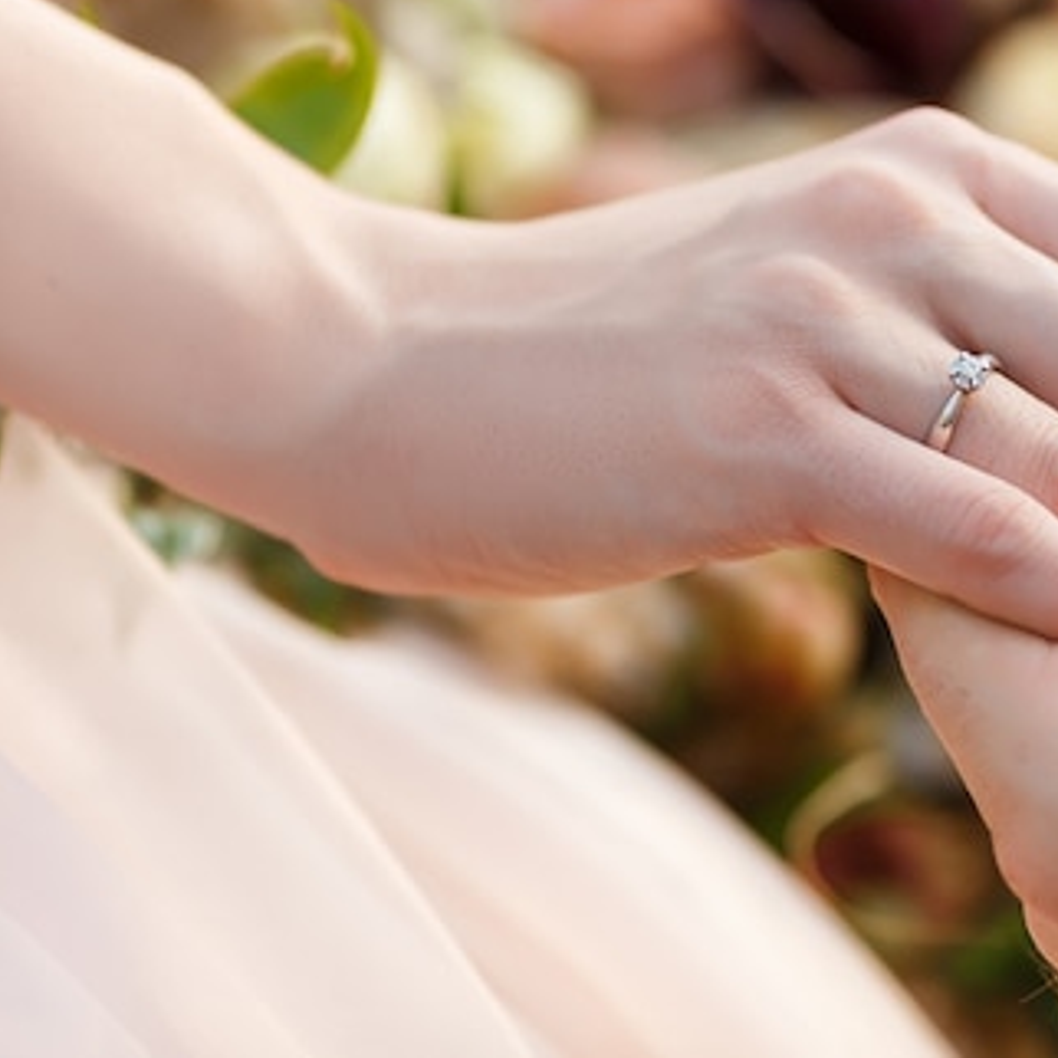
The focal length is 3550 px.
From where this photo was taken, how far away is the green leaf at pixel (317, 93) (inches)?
25.7 in.

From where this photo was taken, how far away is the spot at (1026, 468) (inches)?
21.6 in.

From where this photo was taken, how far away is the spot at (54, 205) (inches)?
21.7 in.

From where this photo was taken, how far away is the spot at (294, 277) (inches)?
22.4 in.

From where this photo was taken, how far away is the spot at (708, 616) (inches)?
29.0 in.

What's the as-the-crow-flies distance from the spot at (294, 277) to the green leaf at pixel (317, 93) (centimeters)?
9.2 cm.

